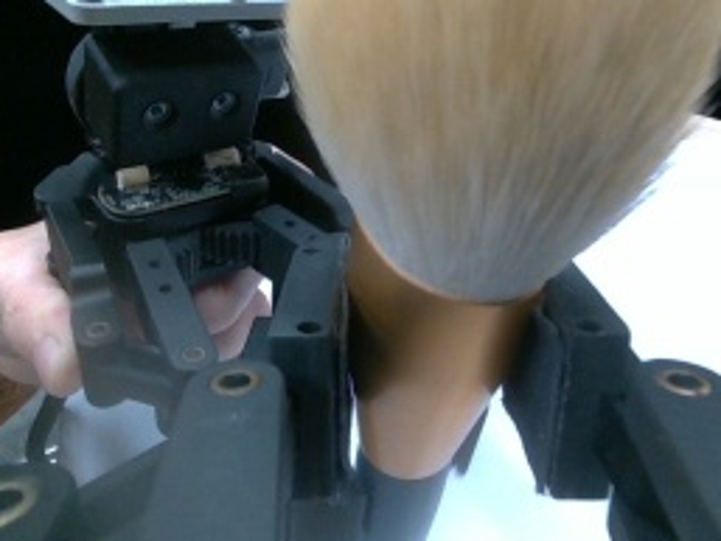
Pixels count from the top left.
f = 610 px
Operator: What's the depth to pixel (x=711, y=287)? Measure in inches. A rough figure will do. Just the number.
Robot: 13
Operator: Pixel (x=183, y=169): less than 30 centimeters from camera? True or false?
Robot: true
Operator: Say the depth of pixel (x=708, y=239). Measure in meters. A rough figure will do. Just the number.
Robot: 0.37
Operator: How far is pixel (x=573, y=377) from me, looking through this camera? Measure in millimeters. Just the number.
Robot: 76
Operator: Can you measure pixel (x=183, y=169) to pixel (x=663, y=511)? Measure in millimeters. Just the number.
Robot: 152
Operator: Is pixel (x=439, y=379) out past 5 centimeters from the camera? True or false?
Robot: true
